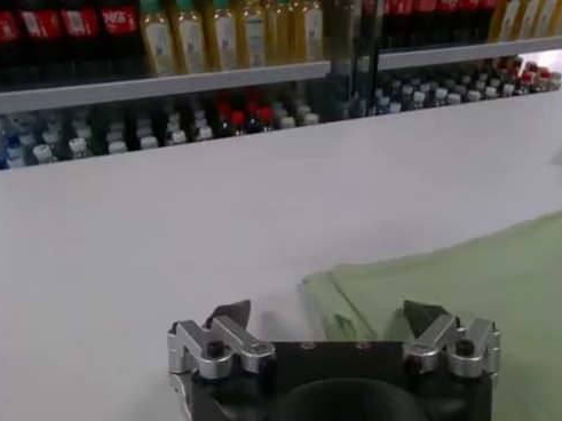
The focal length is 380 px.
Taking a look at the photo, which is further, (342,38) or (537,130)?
(342,38)

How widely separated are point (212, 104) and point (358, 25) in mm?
448

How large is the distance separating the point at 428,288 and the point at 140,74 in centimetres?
82.1

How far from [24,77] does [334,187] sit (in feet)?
2.559

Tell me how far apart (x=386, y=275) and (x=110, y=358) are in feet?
0.585

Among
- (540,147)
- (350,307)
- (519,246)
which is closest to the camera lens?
(350,307)

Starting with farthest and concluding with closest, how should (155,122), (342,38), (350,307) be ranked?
(155,122) > (342,38) > (350,307)

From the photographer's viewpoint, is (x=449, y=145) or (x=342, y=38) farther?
(x=342, y=38)

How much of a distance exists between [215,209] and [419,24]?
953mm

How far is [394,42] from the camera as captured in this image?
1.018m

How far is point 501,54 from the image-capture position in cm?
110.9

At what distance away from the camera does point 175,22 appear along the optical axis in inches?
32.92

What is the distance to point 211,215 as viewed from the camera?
32.0cm

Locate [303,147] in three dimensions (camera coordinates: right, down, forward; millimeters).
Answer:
(26, -69, 415)

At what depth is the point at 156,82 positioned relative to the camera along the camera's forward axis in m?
0.857

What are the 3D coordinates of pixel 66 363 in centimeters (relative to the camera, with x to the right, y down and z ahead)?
(-11.8, 8.5, 21.4)

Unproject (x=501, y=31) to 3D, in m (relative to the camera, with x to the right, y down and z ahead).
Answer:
(0.660, -0.534, 1.086)

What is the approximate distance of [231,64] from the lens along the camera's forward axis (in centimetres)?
90.4

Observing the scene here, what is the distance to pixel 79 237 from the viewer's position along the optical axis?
0.303m

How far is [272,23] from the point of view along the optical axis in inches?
35.20

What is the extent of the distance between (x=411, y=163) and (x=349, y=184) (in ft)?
0.262

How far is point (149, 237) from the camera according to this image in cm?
30.0

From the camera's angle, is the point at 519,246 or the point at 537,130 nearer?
the point at 519,246
